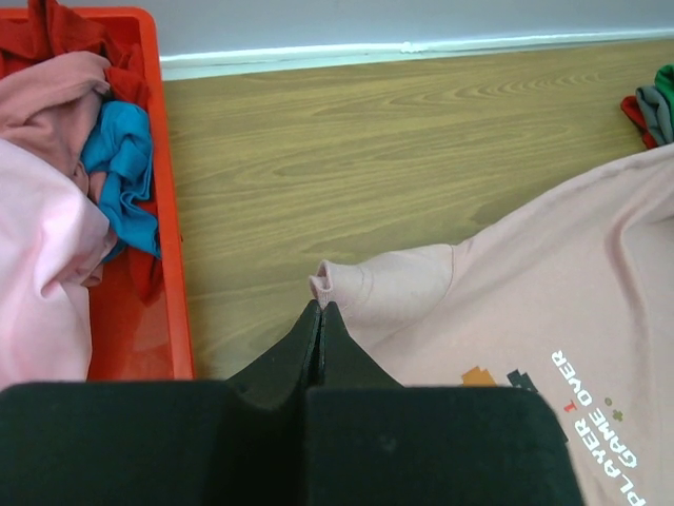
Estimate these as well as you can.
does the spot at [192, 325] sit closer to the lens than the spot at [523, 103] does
Yep
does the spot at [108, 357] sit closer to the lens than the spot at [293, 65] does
Yep
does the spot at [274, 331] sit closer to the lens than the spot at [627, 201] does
Yep
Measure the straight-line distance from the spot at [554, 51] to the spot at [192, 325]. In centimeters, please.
61.5
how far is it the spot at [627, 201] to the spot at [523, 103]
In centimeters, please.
17.8
